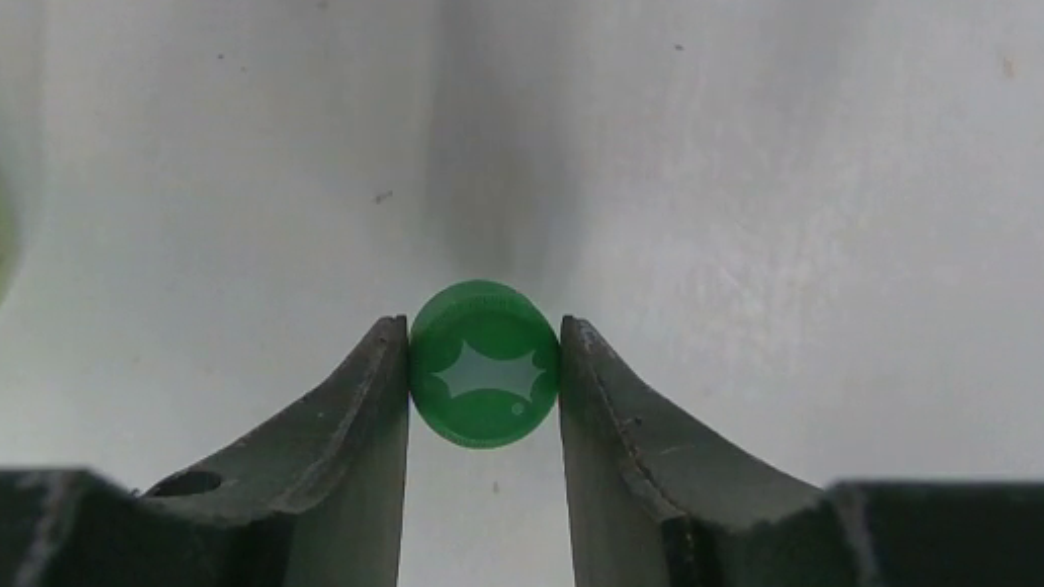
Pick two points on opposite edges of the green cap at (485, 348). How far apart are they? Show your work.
True size ~ 3.0 cm
Endpoints: (485, 282), (485, 446)
Apparent size = 446 - 282 = 164 px
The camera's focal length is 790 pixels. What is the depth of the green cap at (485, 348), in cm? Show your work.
Depth = focal length * true size / apparent size = 790 * 3.0 / 164 = 14.5 cm
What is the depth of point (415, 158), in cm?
16.6
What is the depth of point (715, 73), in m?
0.156
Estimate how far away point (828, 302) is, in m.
0.165
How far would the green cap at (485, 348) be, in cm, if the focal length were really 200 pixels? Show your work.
Depth = focal length * true size / apparent size = 200 * 3.0 / 164 = 3.7 cm
